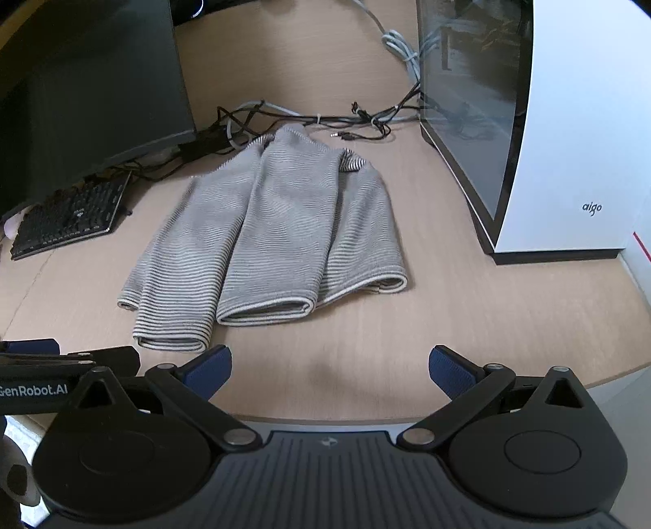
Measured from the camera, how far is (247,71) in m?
0.494

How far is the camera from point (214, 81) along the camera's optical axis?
0.502 metres

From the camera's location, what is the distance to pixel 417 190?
37.8cm

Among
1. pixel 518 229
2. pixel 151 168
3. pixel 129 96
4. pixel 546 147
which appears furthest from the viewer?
pixel 151 168

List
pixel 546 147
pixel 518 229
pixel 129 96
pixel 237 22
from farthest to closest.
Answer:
pixel 237 22, pixel 129 96, pixel 518 229, pixel 546 147

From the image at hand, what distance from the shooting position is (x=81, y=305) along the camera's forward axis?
30.5cm

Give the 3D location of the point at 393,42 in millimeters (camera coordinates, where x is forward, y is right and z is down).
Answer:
(430, 114, -420)

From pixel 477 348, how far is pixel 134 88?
547 mm

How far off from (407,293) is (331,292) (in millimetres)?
68

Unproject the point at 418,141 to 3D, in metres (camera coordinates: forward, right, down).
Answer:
(0.484, 0.154, -0.231)

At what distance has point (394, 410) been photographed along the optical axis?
195 mm

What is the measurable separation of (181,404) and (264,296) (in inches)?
7.02

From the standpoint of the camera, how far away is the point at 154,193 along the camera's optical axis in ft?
1.587

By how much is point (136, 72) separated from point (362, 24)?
0.399m

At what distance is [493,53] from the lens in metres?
0.182

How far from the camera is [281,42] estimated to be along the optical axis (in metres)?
0.453

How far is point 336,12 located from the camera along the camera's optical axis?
406mm

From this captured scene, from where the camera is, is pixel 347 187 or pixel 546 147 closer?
pixel 546 147

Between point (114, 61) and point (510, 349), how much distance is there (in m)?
0.618

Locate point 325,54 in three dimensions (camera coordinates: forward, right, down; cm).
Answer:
(47.3, -1.0, -41.7)

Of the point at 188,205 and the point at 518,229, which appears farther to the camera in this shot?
the point at 188,205

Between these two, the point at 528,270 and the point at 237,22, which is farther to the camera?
the point at 237,22

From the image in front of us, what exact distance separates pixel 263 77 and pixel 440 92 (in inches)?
13.71
